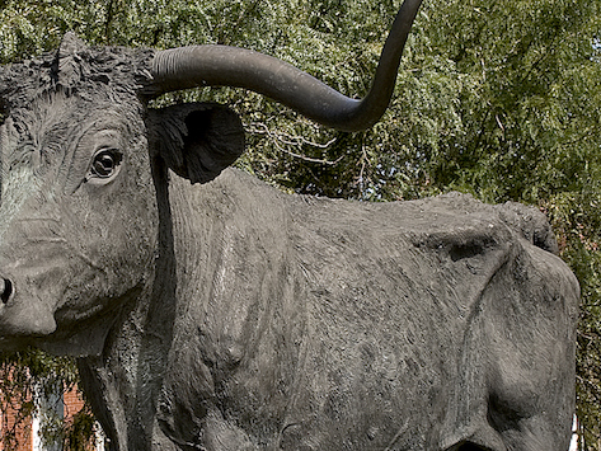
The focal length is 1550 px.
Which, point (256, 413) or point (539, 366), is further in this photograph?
point (539, 366)

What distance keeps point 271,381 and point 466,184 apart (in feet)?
27.4

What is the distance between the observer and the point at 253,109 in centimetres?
1126

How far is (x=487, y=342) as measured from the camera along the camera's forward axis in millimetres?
6366

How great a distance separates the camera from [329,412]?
543cm

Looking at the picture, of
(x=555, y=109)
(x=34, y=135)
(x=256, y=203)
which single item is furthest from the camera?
(x=555, y=109)

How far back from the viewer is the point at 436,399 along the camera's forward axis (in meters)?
5.94

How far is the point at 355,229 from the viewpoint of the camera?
597cm

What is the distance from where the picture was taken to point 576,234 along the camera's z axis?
14.6m

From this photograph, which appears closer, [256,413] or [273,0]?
[256,413]

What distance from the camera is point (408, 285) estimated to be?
5928 mm

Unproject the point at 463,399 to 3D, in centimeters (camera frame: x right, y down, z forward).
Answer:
(64, 69, 619)

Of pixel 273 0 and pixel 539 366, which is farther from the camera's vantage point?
pixel 273 0

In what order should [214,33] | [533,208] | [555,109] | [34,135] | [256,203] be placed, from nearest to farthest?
[34,135] < [256,203] < [533,208] < [214,33] < [555,109]

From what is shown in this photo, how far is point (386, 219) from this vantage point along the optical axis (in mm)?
6210

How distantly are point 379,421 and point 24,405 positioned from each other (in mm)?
10750

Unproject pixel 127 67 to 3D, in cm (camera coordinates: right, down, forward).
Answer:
(-54, -49, 486)

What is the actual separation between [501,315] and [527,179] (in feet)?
25.7

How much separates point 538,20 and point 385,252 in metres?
8.75

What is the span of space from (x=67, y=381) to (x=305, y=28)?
4935 millimetres

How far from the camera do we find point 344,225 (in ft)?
19.6

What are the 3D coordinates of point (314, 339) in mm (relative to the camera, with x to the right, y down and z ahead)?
(48, 400, 5427)

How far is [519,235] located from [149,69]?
90.4 inches
